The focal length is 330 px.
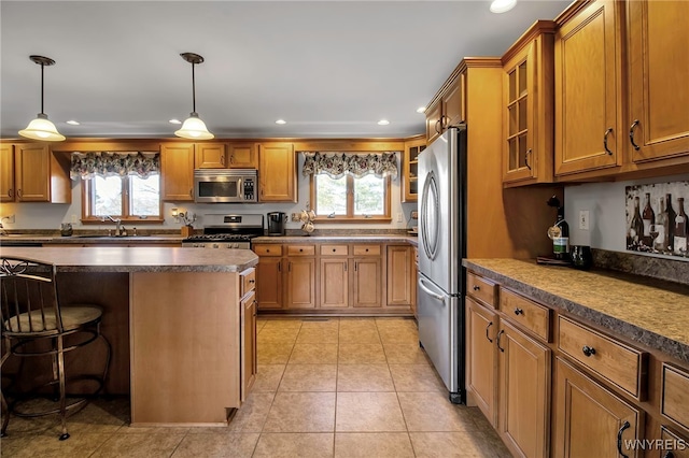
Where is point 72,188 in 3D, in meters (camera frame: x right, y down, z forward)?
(-3.70, -0.55, 4.52)

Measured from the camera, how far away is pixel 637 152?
3.99 feet

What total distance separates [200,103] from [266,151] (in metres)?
0.99

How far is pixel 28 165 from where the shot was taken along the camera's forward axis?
418 centimetres

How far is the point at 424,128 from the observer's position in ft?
13.8

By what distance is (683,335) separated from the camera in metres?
0.77

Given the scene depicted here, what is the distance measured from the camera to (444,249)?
209cm

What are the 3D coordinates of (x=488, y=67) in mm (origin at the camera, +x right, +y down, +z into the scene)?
(876, -987, 2025)

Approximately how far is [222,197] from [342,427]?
315 cm

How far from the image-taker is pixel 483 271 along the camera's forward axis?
1730mm

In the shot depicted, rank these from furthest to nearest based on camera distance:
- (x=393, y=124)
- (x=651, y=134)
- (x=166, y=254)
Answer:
1. (x=393, y=124)
2. (x=166, y=254)
3. (x=651, y=134)

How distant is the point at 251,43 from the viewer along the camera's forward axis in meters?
2.18

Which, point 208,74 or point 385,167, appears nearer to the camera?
point 208,74

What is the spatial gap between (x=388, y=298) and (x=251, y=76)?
8.70ft

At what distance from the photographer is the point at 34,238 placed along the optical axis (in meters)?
4.18

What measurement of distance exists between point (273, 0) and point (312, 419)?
2.32m

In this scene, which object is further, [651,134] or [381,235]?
[381,235]

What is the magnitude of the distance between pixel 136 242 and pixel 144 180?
3.33 feet

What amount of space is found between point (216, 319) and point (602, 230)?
83.8 inches

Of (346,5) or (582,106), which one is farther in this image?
(346,5)

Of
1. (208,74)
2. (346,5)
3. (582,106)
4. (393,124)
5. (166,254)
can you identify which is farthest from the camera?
(393,124)

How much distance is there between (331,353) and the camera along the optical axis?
283cm

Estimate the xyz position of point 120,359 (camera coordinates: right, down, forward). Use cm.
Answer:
(-143, 83, 212)
